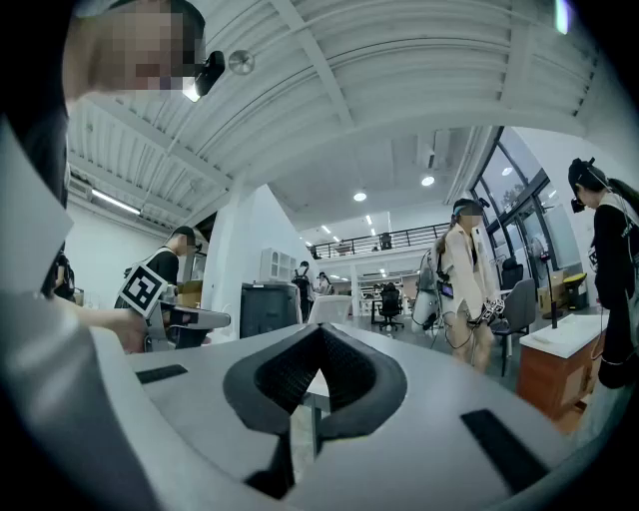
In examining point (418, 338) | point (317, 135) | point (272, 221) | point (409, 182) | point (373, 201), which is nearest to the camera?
point (317, 135)

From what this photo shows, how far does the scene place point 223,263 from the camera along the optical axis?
5.086 feet

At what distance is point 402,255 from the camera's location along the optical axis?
18.310 ft

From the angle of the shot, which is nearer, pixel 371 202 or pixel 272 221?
pixel 272 221

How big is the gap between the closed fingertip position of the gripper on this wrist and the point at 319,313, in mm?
1087

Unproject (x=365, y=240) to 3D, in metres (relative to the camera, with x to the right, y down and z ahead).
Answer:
(2.013, -0.536, 6.611)

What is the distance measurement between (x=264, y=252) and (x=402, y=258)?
16.585 ft

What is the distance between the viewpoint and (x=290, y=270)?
370.5 cm

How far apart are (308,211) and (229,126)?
498.4cm

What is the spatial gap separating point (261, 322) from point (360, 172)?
5.017 meters

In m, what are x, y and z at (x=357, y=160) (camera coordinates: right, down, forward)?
(1.137, -2.822, 4.179)

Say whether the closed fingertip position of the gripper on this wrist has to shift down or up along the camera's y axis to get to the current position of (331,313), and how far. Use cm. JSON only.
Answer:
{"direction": "down", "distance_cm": 45.7}

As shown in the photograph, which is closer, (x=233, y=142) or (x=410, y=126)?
(x=410, y=126)

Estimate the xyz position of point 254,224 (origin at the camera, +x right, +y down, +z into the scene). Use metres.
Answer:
(-1.440, -0.604, 3.092)

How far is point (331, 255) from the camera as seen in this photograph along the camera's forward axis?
23.346 ft

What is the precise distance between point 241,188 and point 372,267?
557.0cm

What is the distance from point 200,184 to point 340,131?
248.2cm

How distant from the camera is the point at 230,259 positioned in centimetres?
159.5

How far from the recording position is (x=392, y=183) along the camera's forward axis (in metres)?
4.963

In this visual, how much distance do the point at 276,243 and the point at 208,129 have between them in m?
2.711

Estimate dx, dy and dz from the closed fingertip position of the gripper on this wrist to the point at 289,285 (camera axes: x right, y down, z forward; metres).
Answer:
(-0.357, 0.336, 1.584)

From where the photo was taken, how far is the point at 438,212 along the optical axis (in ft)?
17.536

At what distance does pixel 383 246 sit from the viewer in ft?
20.312

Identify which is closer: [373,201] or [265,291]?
[265,291]

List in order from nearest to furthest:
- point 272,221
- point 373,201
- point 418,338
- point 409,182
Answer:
1. point 418,338
2. point 272,221
3. point 409,182
4. point 373,201

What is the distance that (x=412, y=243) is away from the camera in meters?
5.605

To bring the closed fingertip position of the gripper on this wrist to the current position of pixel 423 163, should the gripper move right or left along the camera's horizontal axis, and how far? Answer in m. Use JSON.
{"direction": "right", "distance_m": 3.355}
